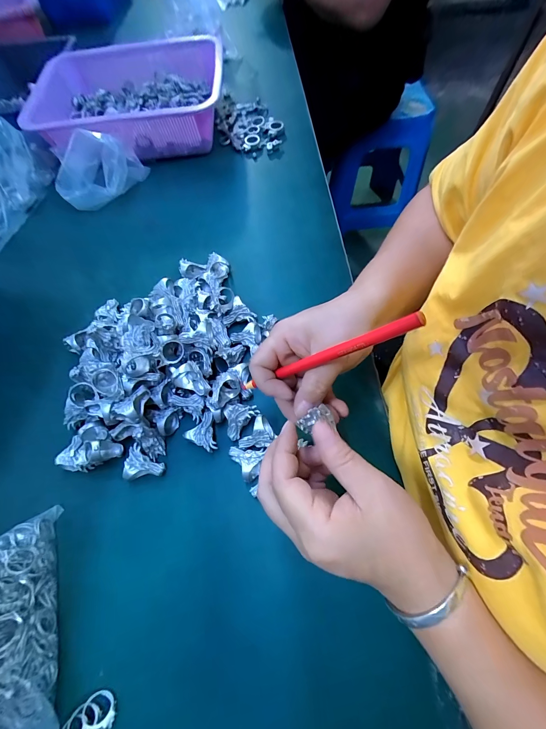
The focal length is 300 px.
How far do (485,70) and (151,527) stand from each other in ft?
6.47

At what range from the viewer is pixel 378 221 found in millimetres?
1092

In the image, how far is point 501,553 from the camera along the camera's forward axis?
0.16m

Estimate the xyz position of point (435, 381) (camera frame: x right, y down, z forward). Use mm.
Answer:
(116, 12, 214)

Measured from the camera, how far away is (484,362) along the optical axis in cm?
18.5

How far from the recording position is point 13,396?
0.38 meters

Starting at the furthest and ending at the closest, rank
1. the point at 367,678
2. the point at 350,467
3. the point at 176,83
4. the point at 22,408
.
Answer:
1. the point at 176,83
2. the point at 22,408
3. the point at 367,678
4. the point at 350,467

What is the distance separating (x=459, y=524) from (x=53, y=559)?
331 millimetres

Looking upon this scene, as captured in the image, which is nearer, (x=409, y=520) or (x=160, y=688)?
(x=409, y=520)

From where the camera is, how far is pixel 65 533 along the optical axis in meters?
0.28

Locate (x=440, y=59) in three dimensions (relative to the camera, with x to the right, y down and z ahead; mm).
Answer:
(703, -1281, 1265)

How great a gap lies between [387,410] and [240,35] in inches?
27.84

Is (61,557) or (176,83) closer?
(61,557)

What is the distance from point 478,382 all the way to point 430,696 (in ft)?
0.77

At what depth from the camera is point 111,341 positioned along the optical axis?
33.1 cm

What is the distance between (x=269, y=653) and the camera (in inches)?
9.39

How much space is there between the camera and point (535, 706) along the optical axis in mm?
148

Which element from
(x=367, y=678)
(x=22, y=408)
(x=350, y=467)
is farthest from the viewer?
(x=22, y=408)

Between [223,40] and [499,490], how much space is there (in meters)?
0.74

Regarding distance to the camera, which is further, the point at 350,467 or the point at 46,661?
the point at 46,661

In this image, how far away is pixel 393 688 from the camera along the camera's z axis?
0.737ft

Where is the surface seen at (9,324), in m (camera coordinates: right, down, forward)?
(-0.355, -0.054, 0.404)

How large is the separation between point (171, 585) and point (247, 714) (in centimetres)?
10.5
